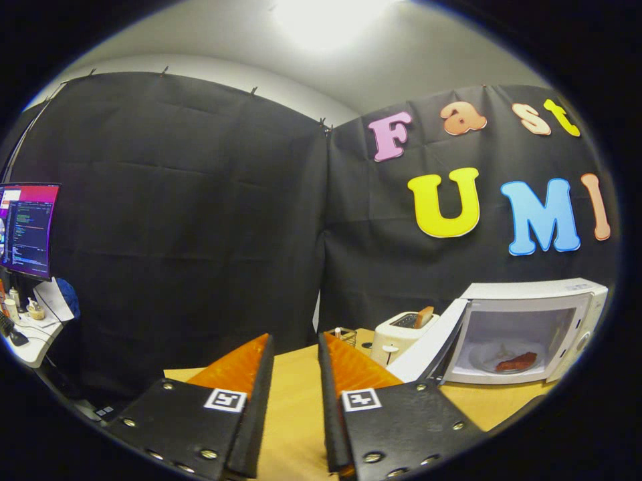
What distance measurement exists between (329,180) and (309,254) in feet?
1.644

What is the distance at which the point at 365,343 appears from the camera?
0.605 m

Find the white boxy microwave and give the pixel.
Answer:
(535, 327)

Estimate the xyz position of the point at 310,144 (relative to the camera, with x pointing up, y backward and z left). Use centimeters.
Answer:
(67.0, -121.6, 5.0)

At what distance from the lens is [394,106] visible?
1.025 meters

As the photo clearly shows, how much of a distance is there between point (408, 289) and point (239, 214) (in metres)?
0.778

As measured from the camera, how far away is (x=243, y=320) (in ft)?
2.667

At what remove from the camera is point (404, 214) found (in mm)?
892

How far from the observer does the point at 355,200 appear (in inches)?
42.84

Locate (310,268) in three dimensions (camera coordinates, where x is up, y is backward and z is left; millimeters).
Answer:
(-155, -1033, 48)

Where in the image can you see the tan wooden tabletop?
(293, 413)

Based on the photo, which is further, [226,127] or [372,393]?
[226,127]

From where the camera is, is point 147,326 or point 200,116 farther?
point 200,116

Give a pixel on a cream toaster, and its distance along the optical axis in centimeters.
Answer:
(400, 334), 36.6 centimeters

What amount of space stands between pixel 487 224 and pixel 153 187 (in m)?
1.256

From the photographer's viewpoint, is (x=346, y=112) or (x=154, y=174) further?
(x=346, y=112)

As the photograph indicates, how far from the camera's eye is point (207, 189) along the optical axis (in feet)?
2.584

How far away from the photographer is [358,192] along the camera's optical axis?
3.585 ft

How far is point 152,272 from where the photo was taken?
0.613 m

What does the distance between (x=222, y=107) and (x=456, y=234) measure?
4.171ft
